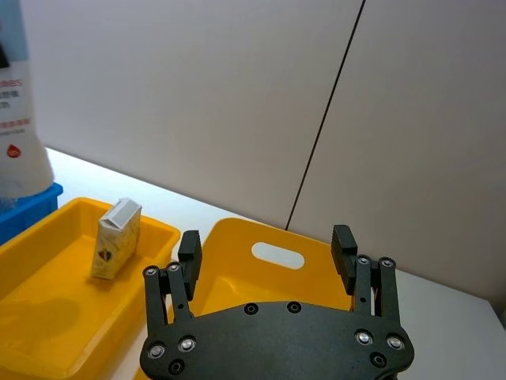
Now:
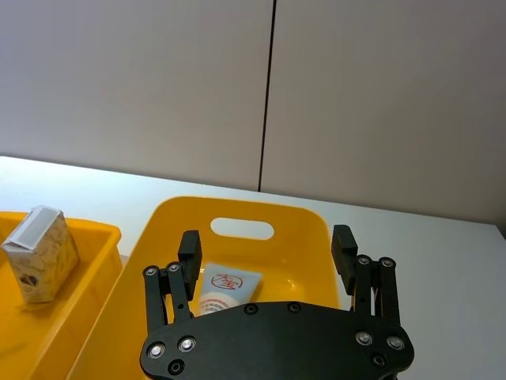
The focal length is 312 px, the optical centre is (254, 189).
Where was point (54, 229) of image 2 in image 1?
[133, 218]
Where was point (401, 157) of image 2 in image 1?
[414, 223]
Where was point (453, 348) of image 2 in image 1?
out of view
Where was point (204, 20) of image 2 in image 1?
[279, 87]
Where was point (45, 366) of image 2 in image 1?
[117, 321]
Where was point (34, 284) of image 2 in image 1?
[107, 260]
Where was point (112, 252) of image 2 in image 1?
[170, 251]
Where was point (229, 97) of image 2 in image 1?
[282, 147]
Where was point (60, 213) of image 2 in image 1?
[140, 207]
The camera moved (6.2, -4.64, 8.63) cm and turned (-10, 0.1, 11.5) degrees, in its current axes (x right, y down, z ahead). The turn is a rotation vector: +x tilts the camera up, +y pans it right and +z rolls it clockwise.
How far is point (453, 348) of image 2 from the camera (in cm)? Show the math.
In image 1: out of view, so can't triangulate
Depth by eye ≈ 36.9 cm
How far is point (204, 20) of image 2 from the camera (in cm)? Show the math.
In image 1: (279, 87)
Lens distortion: small
With the camera's turn undone = (279, 87) rotated by (10, -0.1, -11.5) degrees = (252, 20)
Shift in x = 252 − 204 = 48 px
Pixels from centre = 252 − 254 = -2 px
Depth = (focal length × move right − pixels from centre × move ahead) / shift = (312 × 6.2 − (-2) × 8.63) / 48 = (1934.4 − (-17.26)) / 48 = 1951.66 / 48 = 40.7 cm
